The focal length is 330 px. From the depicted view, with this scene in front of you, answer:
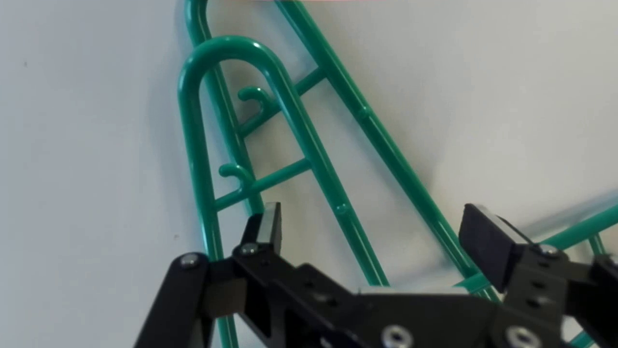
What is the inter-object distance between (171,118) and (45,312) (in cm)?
14.2

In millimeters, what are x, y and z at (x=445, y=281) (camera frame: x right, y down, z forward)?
(78, 60, 183)

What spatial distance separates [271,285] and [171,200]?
100mm

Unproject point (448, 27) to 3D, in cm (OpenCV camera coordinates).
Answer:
(6.5, -6.5, 14.8)

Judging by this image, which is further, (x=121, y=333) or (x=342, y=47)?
(x=121, y=333)

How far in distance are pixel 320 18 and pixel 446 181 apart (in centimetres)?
10.0

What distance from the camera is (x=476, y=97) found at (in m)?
0.16

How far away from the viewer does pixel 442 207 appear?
173mm

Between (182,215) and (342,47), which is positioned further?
(182,215)

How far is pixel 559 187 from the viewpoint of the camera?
0.17 metres

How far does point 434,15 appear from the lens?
0.15 metres

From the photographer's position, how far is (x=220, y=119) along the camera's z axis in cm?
15.2

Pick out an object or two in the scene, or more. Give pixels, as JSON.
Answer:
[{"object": "hangers", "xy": [327, 185]}]

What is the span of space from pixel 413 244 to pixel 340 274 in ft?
0.14

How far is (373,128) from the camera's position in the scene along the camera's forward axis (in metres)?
0.15

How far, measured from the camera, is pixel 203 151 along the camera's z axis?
0.15 metres

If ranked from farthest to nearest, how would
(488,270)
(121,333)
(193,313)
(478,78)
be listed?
(121,333)
(478,78)
(488,270)
(193,313)

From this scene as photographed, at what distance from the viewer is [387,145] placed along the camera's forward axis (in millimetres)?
156
